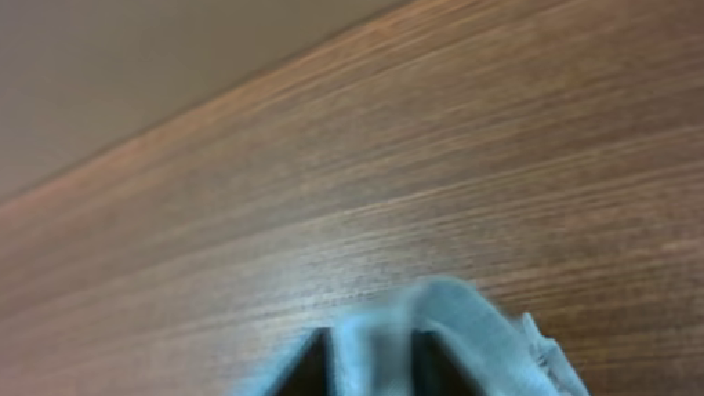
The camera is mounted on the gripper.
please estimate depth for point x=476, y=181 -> 18.4cm.
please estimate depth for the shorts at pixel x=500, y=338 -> 16.2cm.
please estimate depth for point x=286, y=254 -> 23.0cm.
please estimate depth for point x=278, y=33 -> 23.1cm.
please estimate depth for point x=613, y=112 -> 16.1cm.
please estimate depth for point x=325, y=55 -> 24.3cm.
